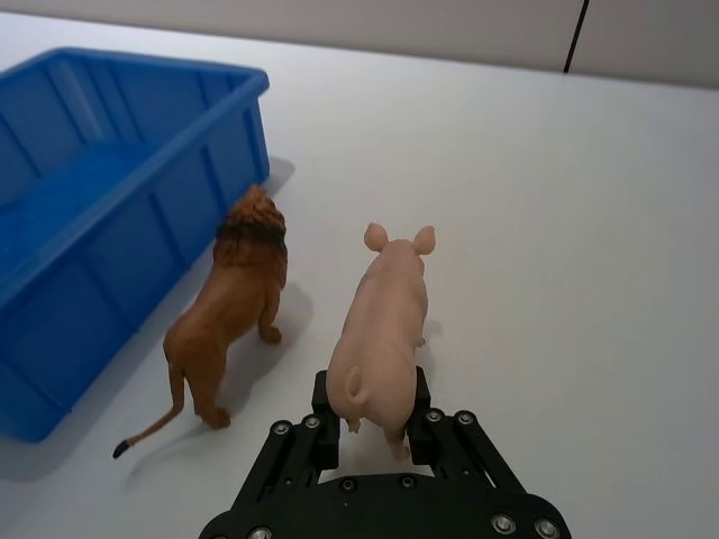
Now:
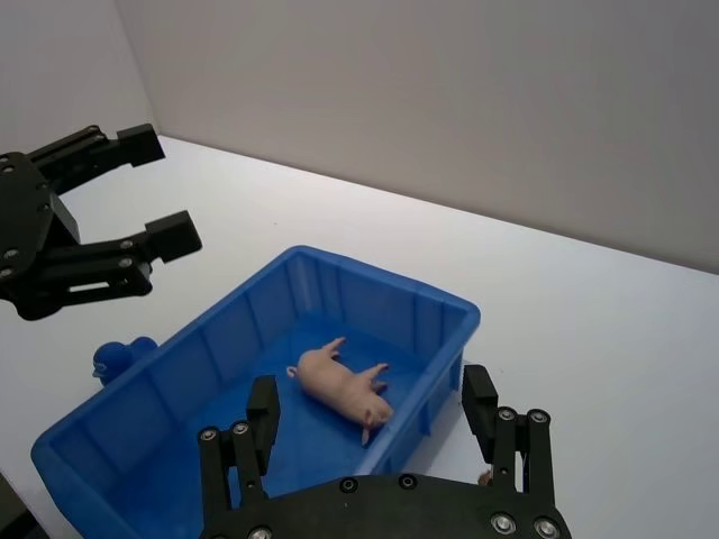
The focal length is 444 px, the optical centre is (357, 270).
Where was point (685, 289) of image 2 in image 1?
[494, 79]
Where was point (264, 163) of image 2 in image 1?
[54, 22]
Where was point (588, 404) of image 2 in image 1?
[399, 174]
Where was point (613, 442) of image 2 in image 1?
[421, 198]
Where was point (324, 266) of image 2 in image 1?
[95, 67]
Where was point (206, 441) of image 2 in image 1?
on the gripper
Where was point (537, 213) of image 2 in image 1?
[358, 32]
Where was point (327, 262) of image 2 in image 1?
[97, 59]
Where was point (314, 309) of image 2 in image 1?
[106, 136]
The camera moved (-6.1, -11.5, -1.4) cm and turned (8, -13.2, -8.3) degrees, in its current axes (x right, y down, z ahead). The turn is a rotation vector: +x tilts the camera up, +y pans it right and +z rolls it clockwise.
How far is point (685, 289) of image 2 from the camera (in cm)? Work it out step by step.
Match in image 1: (494, 79)
Lens distortion: small
With the camera's turn undone = (494, 79) rotated by (-8, 13.2, 8.3) degrees = (631, 162)
Shift in y = 162 − 289 = -127 px
Pixels from centre = 162 − 270 = -108 px
Depth = (focal length × move down − pixels from centre × move ahead) / shift = (444 × (-11.5) − (-108) × (-1.4)) / (-127) = (-5106 − 151.2) / (-127) = -5257.2 / (-127) = 41.4 cm
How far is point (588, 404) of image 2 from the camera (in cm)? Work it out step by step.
Match in image 1: (399, 174)
Lens distortion: small
With the camera's turn undone = (399, 174) rotated by (-8, 13.2, 8.3) degrees = (514, 249)
Shift in y = 249 − 404 = -155 px
Pixels from centre = 249 − 270 = -21 px
Depth = (focal length × move down − pixels from centre × move ahead) / shift = (444 × (-11.5) − (-21) × (-1.4)) / (-155) = (-5106 − 29.4) / (-155) = -5135.4 / (-155) = 33.1 cm
